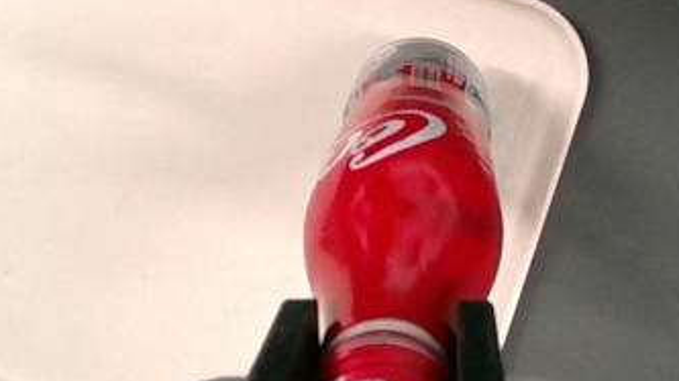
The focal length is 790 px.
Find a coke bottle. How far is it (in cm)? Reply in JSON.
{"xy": [400, 206], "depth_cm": 16.9}
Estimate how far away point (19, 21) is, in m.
0.385
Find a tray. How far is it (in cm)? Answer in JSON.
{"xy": [70, 117], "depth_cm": 38.5}
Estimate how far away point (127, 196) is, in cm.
38.4
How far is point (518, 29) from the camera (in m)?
0.353
